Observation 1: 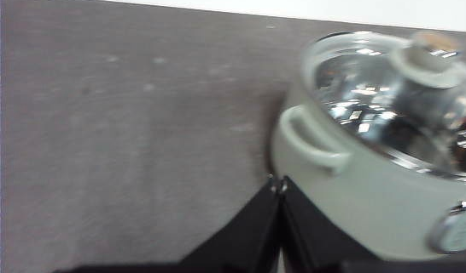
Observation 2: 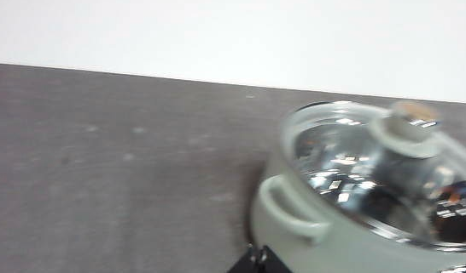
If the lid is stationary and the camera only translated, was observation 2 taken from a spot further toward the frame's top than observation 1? Yes
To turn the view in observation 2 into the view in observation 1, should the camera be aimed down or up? Down
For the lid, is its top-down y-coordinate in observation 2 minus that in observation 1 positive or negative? Positive
